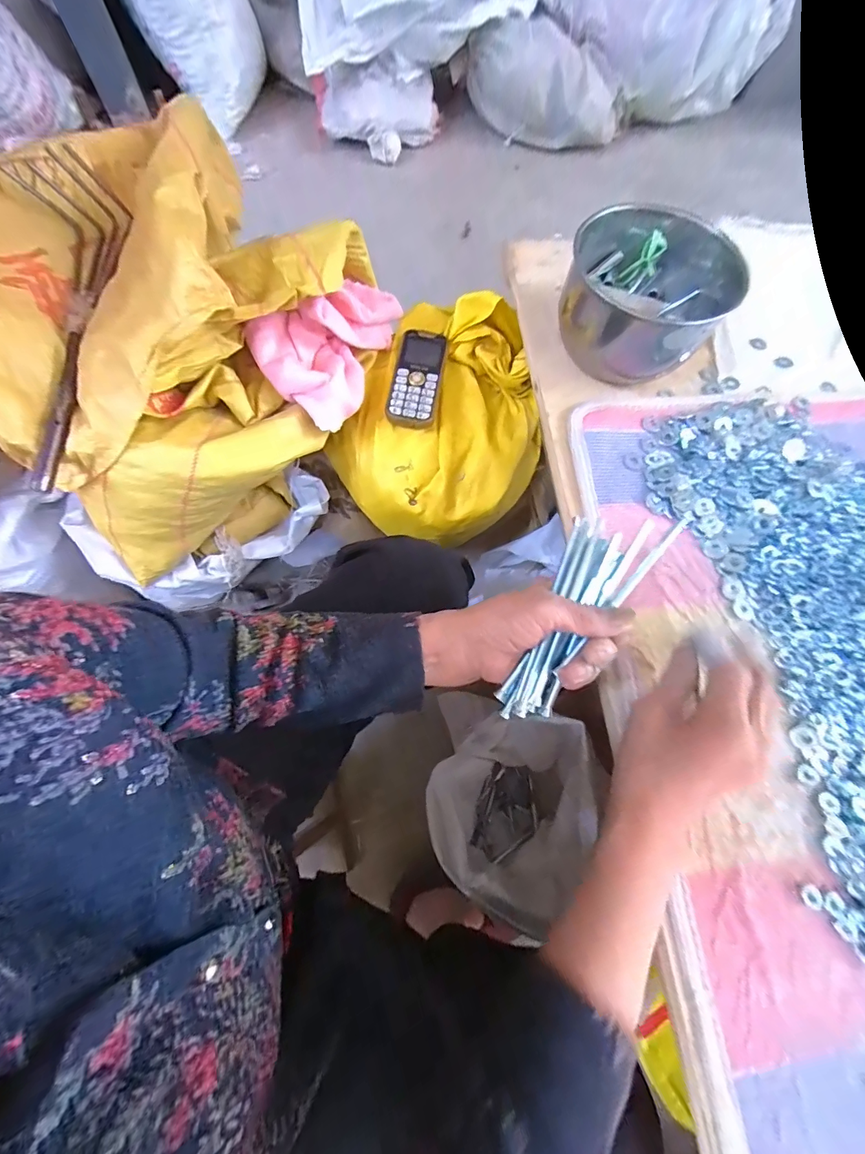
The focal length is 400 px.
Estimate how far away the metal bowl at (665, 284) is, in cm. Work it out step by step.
Endpoints: (560, 295), (746, 295)
Real size ≈ 19.7 cm
Size in the image = 746 − 560 = 186 px
Depth = focal length × real size / size in the image = 400 × 19.7 / 186 = 42.4 cm
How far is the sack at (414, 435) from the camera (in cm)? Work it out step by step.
Endpoints: (463, 295), (461, 545)
Real size ≈ 31.2 cm
Size in the image = √((463 − 461)² + (545 − 295)²) = 250 px
Depth = focal length × real size / size in the image = 400 × 31.2 / 250 = 49.9 cm
